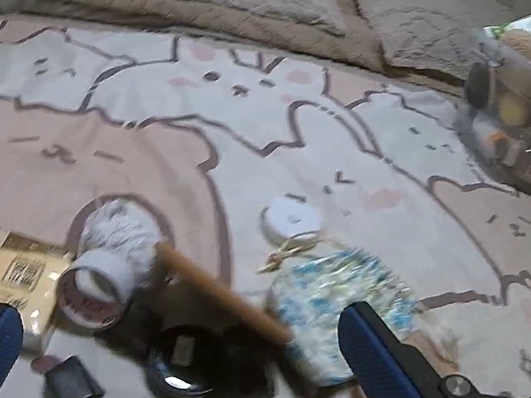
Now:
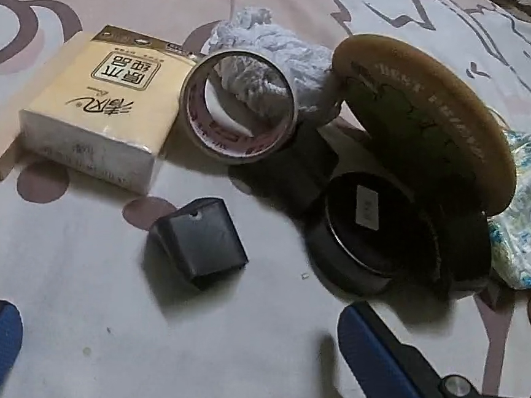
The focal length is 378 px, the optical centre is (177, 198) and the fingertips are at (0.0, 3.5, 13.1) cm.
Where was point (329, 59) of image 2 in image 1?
[155, 249]
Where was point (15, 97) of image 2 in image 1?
out of view
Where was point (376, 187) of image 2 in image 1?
[194, 333]
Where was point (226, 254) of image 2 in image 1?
[81, 391]
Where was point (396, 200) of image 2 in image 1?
[210, 338]
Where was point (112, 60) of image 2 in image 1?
[13, 267]
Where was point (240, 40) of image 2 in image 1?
[100, 235]
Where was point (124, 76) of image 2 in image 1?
[21, 280]
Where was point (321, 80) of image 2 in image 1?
[152, 265]
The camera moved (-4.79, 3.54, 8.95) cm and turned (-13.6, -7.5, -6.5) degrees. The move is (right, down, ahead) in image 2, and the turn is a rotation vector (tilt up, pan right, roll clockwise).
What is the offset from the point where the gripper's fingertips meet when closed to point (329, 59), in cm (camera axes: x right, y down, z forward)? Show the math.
Same point in image 1: (155, 249)
Lens distortion: too large to triangulate
Estimated depth ≈ 15.2 cm
Right of the camera ≈ 6.9 cm
Down from the camera ≈ -6.3 cm
From the fingertips = (right, down, depth) − fingertips = (6.9, -6.3, 15.2) − (0.0, 3.5, 13.1) = (6.9, -9.8, 2.1) cm
Would the fingertips close on that exact spot? no
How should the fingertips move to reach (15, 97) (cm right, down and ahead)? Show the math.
Same point in image 1: out of view, so can't triangulate
Estimated depth ≈ 14.4 cm
Right of the camera ≈ -6.8 cm
Down from the camera ≈ -4.3 cm
From the fingertips = (right, down, depth) − fingertips = (-6.8, -4.3, 14.4) − (0.0, 3.5, 13.1) = (-6.8, -7.8, 1.3) cm
Would the fingertips close on that exact spot? no
